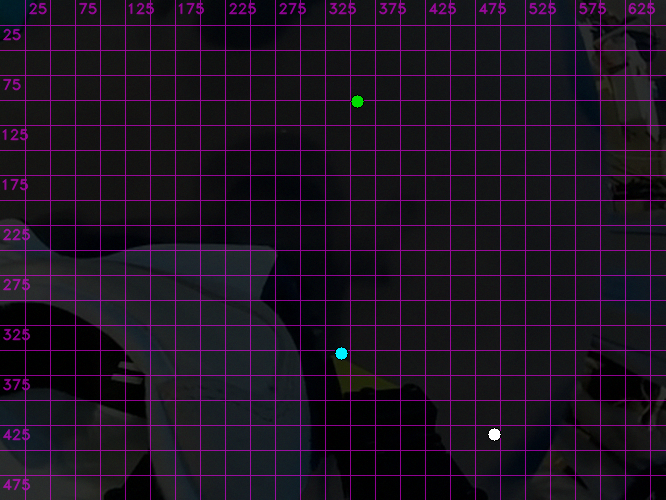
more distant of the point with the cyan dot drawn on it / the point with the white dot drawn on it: The point with the white dot drawn on it
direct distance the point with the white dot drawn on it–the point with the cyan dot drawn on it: 20 centimeters
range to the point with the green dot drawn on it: 20 centimeters
